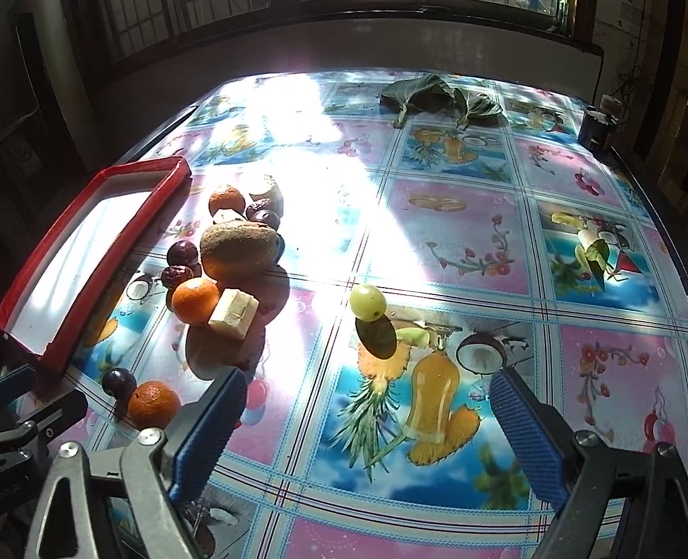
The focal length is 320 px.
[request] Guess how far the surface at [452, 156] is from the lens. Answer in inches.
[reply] I'd estimate 13.4 in.
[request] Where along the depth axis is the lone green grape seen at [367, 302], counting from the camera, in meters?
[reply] About 0.204 m from the camera.
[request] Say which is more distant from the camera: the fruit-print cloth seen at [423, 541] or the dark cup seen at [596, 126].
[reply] Probably the dark cup.
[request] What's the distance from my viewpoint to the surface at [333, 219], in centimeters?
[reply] Approximately 28.5 cm.
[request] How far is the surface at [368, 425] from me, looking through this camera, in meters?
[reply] It's about 0.170 m away.
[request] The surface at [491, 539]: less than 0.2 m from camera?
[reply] Yes
